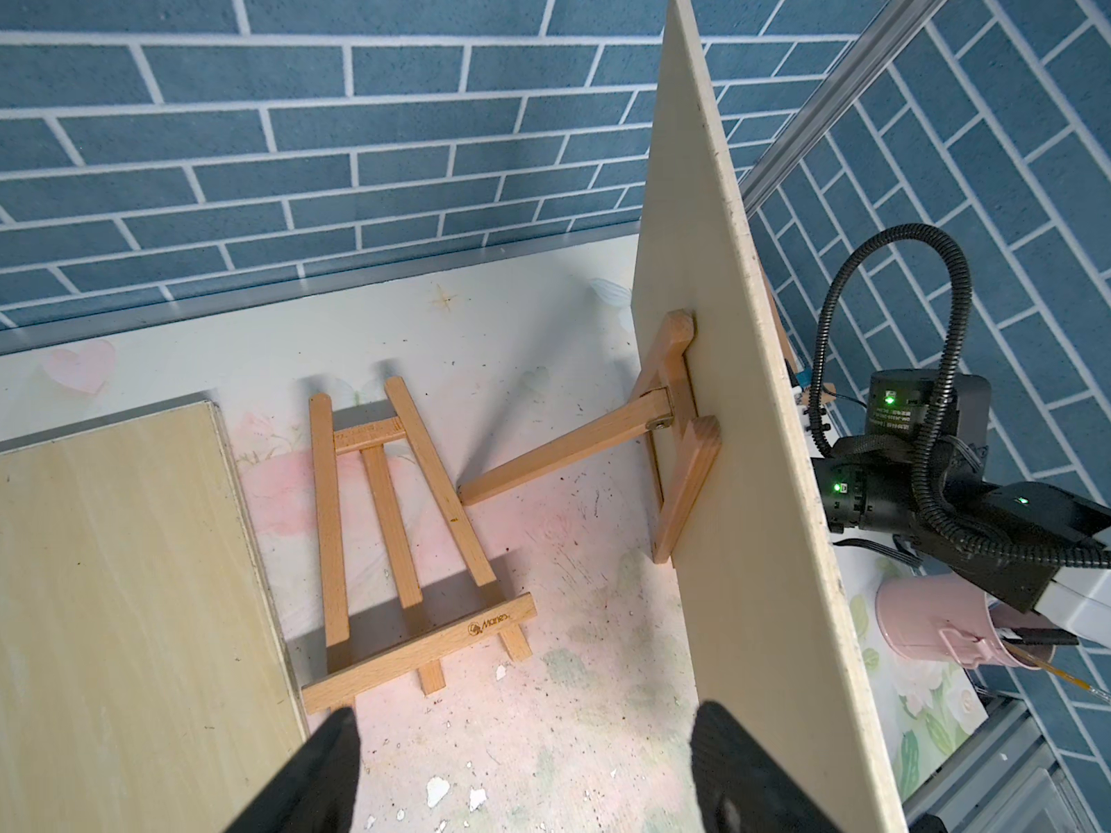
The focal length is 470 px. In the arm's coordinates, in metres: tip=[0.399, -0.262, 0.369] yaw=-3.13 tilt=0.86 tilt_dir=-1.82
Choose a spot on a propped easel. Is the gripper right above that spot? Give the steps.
Propped easel: at (419, 654)
Spot straight below the gripper: (413, 649)
Offset right in the image ≈ 0.005 m
Offset up in the image ≈ -0.004 m
Image right, in the arm's axes = (cos(yaw), sin(yaw)) = (cos(-3.13), sin(-3.13)) = (-1.000, -0.012)
Image up, in the arm's axes = (-sin(yaw), cos(yaw)) = (0.012, -1.000)
Move = offset right × image right + offset up × image up = 0.005 × (-1.000, -0.012) + (-0.004) × (0.012, -1.000) = (-0.005, 0.004) m
New position = tip + move = (0.399, -0.262) + (-0.005, 0.004) = (0.394, -0.258) m
Distance to move = √((-0.005)² + 0.004²) = 0.006 m
Lined up (within 0.02 m)? 0.006 < 0.02, so yes
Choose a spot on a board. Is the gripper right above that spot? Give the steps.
Board: at (85, 692)
Spot straight below the gripper: (413, 649)
Offset right in the image ≈ -0.231 m
Offset up in the image ≈ -0.026 m
Image right, in the arm's axes = (cos(yaw), sin(yaw)) = (cos(-3.13), sin(-3.13)) = (-1.000, -0.012)
Image up, in the arm's axes = (-sin(yaw), cos(yaw)) = (0.012, -1.000)
Move = offset right × image right + offset up × image up = -0.231 × (-1.000, -0.012) + (-0.026) × (0.012, -1.000) = (0.231, 0.029) m
New position = tip + move = (0.399, -0.262) + (0.231, 0.029) = (0.630, -0.233) m
Distance to move = √(0.231² + 0.029²) = 0.233 m
Lined up (within 0.02 m)? 0.233 ≥ 0.02, so no
